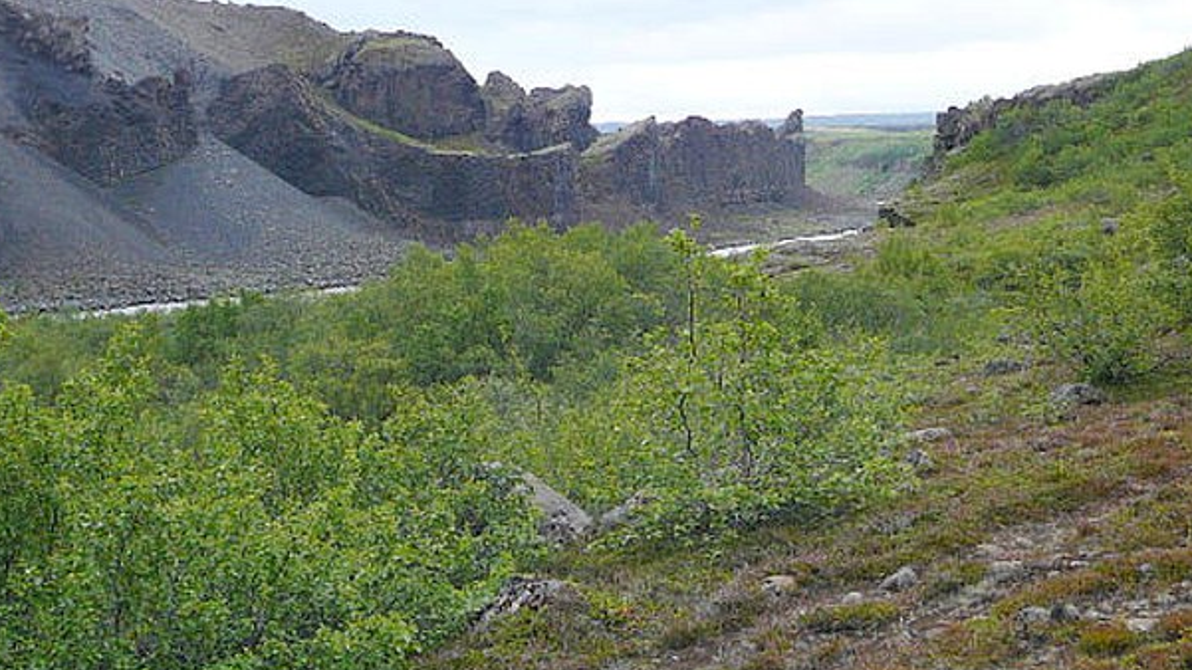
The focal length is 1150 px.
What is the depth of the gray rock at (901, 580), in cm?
986.7
